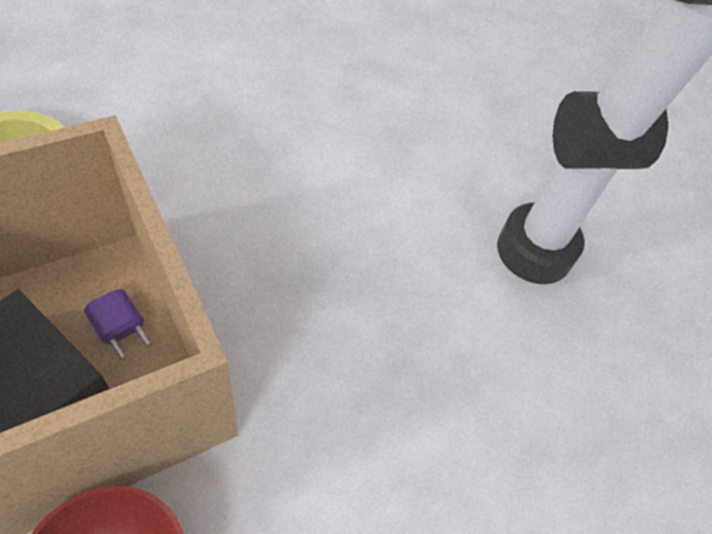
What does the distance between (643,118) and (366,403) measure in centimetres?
26.8

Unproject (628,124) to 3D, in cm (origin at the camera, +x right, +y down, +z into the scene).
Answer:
(17.3, -9.0, 38.8)

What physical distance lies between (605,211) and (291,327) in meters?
0.323

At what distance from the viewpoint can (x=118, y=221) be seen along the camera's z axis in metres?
0.487

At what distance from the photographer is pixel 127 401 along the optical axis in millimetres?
315

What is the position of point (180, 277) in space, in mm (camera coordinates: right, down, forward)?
(-100, 6, 358)

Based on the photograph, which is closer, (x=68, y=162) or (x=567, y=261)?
(x=68, y=162)

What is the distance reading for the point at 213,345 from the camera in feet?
1.103

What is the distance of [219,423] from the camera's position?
1.299ft

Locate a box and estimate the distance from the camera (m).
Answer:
(12, 372), 0.393 m

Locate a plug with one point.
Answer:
(116, 319)

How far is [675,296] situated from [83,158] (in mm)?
491

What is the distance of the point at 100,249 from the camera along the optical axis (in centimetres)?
49.9

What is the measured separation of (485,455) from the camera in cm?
44.2

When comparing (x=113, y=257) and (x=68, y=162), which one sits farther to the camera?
(x=113, y=257)

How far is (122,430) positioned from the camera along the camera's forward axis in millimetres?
336

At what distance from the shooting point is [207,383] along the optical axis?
13.39 inches

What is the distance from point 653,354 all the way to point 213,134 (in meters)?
0.434
